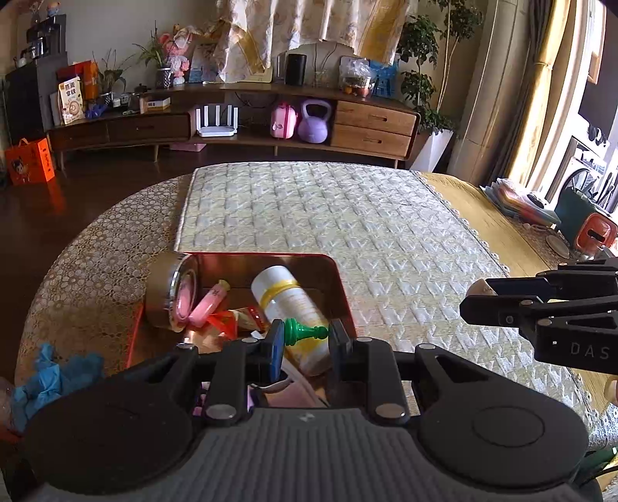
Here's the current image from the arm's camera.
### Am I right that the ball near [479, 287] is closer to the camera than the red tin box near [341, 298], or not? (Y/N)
Y

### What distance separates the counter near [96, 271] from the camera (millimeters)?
321 millimeters from the camera.

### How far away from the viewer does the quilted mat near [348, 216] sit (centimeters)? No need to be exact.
Somewhere near 48 centimeters.

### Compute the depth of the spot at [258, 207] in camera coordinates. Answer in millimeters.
Close to 466 millimeters.

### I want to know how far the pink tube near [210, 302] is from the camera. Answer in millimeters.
About 283 millimeters from the camera.

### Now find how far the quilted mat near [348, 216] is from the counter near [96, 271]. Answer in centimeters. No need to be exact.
Just about 40 centimeters.

